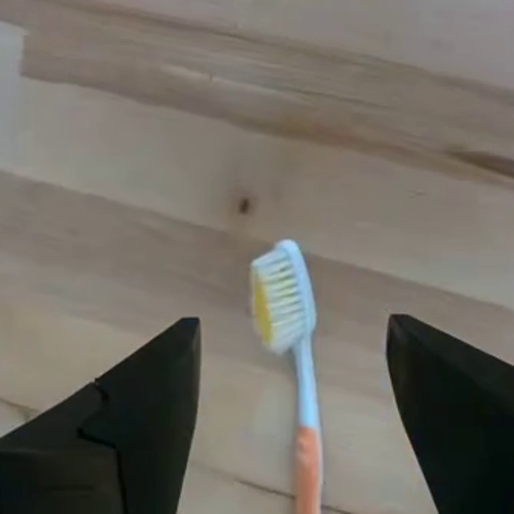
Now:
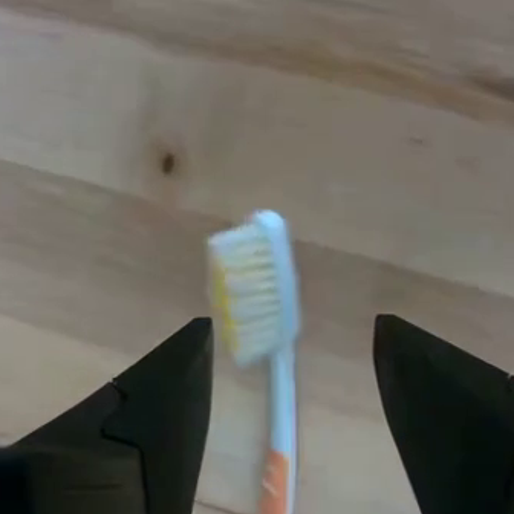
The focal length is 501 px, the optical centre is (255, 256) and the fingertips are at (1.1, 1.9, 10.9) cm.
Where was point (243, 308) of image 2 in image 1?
[275, 310]
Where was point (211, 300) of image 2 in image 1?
[255, 305]
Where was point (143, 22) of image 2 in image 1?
[232, 111]
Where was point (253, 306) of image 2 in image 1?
[281, 308]
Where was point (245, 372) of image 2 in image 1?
[282, 362]
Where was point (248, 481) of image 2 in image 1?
[285, 460]
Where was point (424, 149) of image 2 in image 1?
[421, 198]
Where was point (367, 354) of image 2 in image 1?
[378, 345]
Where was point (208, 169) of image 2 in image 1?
[273, 210]
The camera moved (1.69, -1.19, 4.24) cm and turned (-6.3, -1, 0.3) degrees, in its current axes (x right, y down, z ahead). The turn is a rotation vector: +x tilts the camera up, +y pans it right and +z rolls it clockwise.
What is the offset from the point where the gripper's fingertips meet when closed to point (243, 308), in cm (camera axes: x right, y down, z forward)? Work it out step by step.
Match in image 1: (275, 310)
Lens distortion: small
Without the rotation = (275, 310) rotated by (6.3, 1, -0.3) degrees = (284, 255)
Parallax in y = 255 - 308 = -53 px
Pixels from centre = 255 - 256 = -1 px
Depth = (focal length * move down - pixels from centre * move ahead) / parallax = (501 * (-1.19) - (-1) * 4.24) / (-53) = (-596.19 - (-4.24)) / (-53) = -591.95 / (-53) = 11.2 cm
Right of the camera = (x - centre x) * depth / focal length = (243 - 255) * 11.2 / 501 = -0.3 cm
Down from the camera = (y - centre y) * depth / focal length = (308 - 256) * 11.2 / 501 = 1.2 cm
Offset = (right, down, depth) - fingertips = (-0.3, 1.2, 11.2) - (1.1, 1.9, 10.9) = (-1.4, -0.7, 0.3) cm
Between the fingers? maybe
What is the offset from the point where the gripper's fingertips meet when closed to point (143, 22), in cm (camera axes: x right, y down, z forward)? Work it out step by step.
Match in image 1: (232, 111)
Lens distortion: small
Without the rotation = (232, 111) rotated by (6.3, 1, -0.3) degrees = (239, 49)
Parallax in x = 239 - 143 = 96 px
Pixels from centre = 239 - 255 = -16 px
Depth = (focal length * move right - pixels from centre * move ahead) / parallax = (501 * 1.69 - (-16) * 4.24) / 96 = (846.69 - (-67.84)) / 96 = 914.53 / 96 = 9.5 cm
Right of the camera = (x - centre x) * depth / focal length = (143 - 255) * 9.5 / 501 = -2.1 cm
Down from the camera = (y - centre y) * depth / focal length = (22 - 256) * 9.5 / 501 = -4.4 cm
Offset = (right, down, depth) - fingertips = (-2.1, -4.4, 9.5) - (1.1, 1.9, 10.9) = (-3.2, -6.3, -1.4) cm
Between the fingers? no
